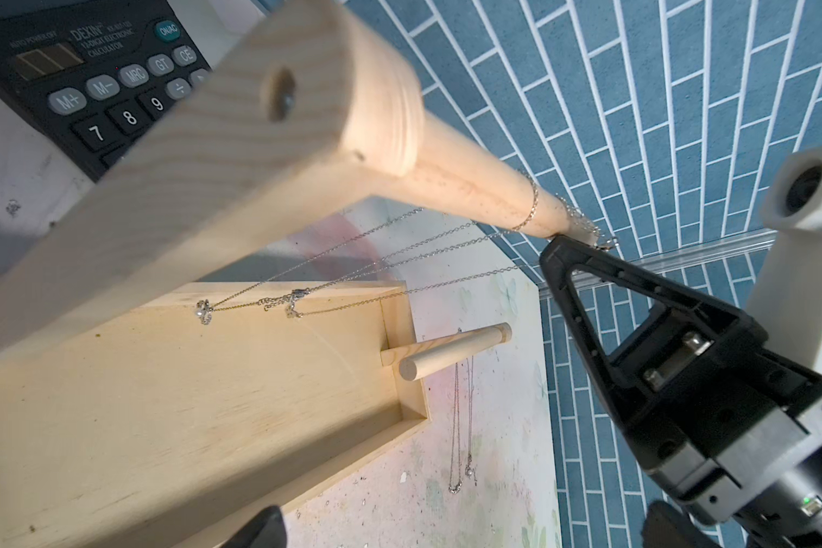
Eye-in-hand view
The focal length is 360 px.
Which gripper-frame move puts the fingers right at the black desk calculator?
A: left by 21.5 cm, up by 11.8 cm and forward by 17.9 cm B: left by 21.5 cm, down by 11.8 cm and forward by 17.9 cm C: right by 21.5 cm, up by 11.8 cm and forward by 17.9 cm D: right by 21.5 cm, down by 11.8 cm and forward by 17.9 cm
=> A
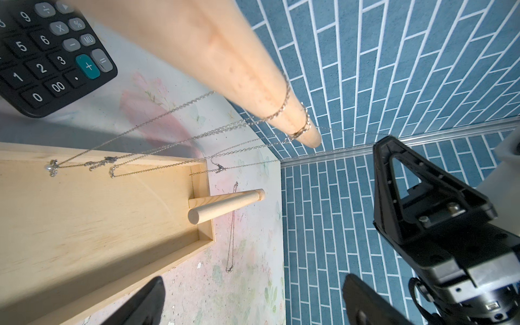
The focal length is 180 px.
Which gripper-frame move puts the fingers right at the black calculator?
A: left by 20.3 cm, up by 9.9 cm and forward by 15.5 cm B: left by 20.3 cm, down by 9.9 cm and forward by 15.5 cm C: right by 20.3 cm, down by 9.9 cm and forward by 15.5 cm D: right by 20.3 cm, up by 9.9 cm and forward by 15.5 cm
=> A
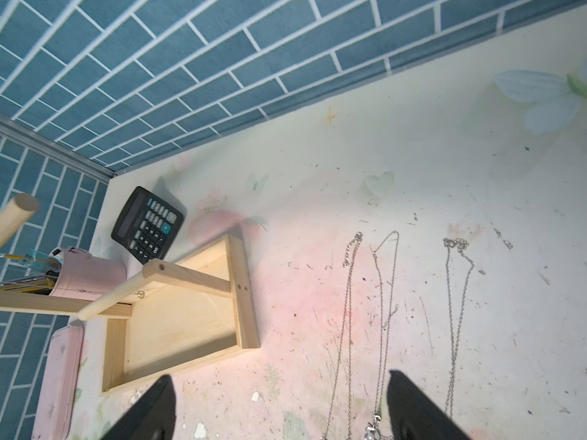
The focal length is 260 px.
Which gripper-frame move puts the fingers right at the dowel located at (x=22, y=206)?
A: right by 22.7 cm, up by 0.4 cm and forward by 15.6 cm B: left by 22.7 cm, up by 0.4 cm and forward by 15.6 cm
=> B
